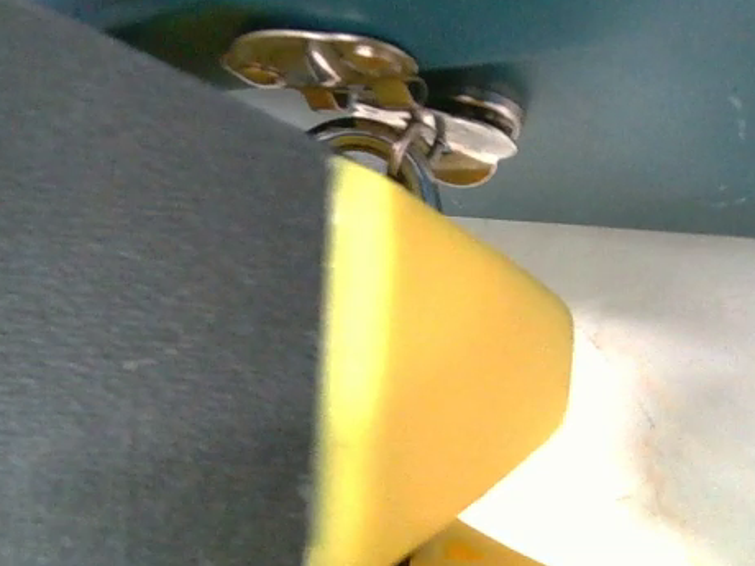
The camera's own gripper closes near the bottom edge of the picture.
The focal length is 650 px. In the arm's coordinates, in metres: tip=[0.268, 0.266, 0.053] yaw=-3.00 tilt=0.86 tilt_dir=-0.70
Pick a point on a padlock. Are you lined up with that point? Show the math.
Padlock: at (360, 74)
Spot straight below the gripper: (398, 551)
Error right in the image ≈ 0.018 m (measured parallel to the ground, though from here the point appears left of the landing spot)
Error up in the image ≈ 0.056 m
Image right, in the arm's axes = (cos(yaw), sin(yaw)) = (cos(-3.00), sin(-3.00)) = (-0.990, -0.141)
Image up, in the arm's axes = (-sin(yaw), cos(yaw)) = (0.141, -0.990)
Move = error right · image right + error up · image up = 0.018 · (-0.990, -0.141) + 0.056 · (0.141, -0.990) = (-0.010, -0.058) m
Goal = tip + move = (0.268, 0.266) + (-0.010, -0.058) = (0.258, 0.208) m
Distance to move = √((-0.010)² + (-0.058)²) = 0.059 m
Lined up (within 0.02 m)? 0.059 ≥ 0.02, so no
